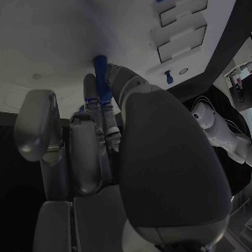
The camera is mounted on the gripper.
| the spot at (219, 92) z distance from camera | 1206mm |
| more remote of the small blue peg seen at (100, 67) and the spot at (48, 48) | The small blue peg seen at (100, 67) |
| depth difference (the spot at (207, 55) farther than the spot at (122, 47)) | 77mm |
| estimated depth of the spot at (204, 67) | 272mm |
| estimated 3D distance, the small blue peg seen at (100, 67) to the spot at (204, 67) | 306mm |
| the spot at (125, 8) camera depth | 86mm |
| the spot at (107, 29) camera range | 99mm |
